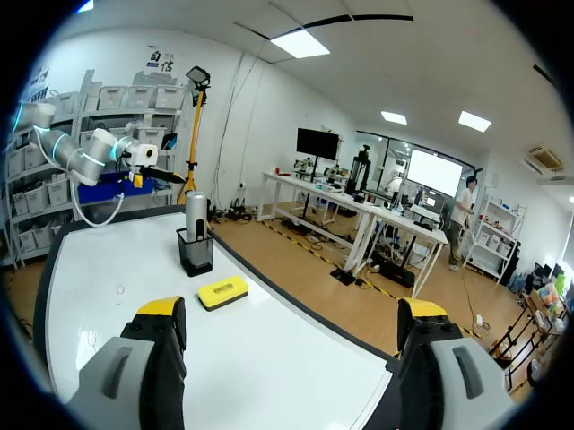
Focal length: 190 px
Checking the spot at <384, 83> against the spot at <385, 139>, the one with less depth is the spot at <384, 83>.
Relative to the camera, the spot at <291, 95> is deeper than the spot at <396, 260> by 0.64 m.
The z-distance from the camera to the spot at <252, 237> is 2.32 m.
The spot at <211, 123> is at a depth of 2.17 m.
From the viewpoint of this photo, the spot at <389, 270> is 2.02 m away.
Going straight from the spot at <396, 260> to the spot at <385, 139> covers 4.09 m.
